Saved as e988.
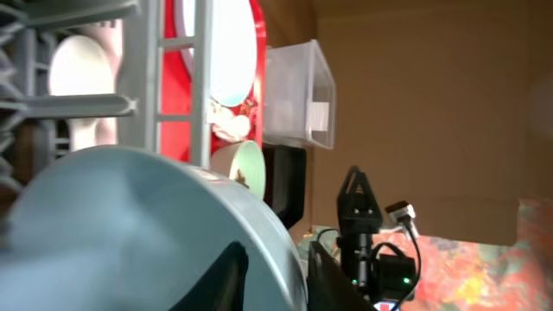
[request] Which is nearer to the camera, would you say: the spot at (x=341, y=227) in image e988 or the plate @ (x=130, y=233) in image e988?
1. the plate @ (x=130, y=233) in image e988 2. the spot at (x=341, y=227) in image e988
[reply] 1.
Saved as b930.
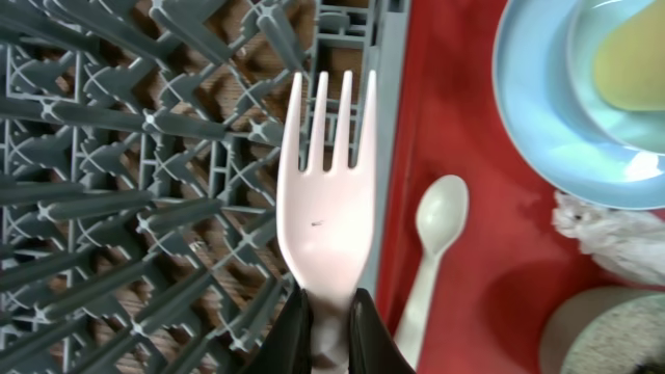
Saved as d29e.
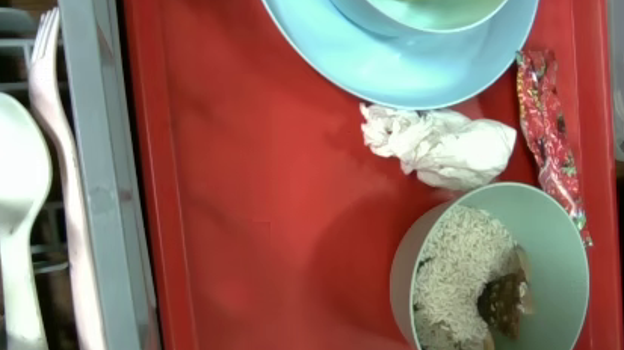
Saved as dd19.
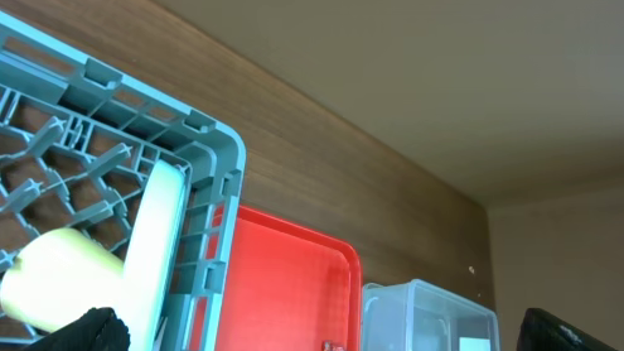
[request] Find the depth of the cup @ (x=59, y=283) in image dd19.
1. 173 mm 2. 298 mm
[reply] 2.
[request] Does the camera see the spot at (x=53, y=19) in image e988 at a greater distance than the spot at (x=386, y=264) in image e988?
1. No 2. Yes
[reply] 1.
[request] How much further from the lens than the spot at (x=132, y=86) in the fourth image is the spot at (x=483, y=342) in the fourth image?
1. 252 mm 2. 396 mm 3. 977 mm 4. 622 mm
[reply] 2.
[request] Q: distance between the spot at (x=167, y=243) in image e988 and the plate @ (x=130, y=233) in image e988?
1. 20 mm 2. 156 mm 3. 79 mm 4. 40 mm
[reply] 1.
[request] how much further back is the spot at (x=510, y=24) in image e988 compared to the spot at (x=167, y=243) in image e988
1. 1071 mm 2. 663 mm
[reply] 2.
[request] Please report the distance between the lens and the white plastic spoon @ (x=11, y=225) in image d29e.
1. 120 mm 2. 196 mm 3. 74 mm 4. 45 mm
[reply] 2.
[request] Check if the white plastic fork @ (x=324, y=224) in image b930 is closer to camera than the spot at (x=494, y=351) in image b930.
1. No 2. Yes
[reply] 2.
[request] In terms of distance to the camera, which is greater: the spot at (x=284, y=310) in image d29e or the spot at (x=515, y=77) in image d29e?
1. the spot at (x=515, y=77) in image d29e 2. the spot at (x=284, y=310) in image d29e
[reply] 1.
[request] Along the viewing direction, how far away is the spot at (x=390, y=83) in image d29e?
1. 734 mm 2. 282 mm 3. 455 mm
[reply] 2.
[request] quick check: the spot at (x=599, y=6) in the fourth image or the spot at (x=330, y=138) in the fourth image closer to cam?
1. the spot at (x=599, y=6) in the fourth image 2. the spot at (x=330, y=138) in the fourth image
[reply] 1.
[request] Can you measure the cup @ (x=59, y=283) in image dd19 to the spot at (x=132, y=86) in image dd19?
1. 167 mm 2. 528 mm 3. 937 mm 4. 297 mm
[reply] 1.
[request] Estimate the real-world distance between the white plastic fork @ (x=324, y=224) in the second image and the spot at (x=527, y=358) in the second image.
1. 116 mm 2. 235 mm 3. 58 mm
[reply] 2.
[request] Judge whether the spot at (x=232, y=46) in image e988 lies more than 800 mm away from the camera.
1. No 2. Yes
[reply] 1.
